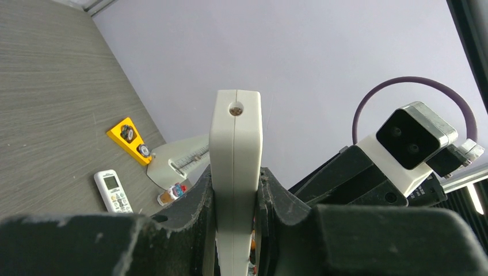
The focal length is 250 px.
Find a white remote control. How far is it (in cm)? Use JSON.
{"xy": [112, 192], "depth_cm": 48.9}
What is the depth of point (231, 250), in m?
0.139
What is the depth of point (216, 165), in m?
0.096
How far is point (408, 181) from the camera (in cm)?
19.9
